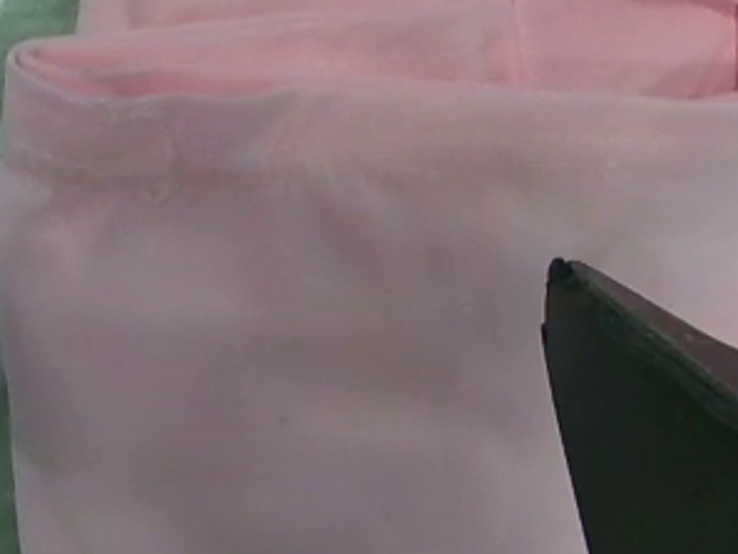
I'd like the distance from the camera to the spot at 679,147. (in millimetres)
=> Around 220 millimetres
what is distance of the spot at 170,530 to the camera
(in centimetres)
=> Around 19.7 centimetres
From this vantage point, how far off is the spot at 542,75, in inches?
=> Around 9.0 inches
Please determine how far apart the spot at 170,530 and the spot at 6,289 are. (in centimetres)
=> Around 5.9 centimetres
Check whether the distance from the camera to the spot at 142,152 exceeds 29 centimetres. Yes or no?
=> No
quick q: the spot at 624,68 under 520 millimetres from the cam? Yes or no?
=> Yes
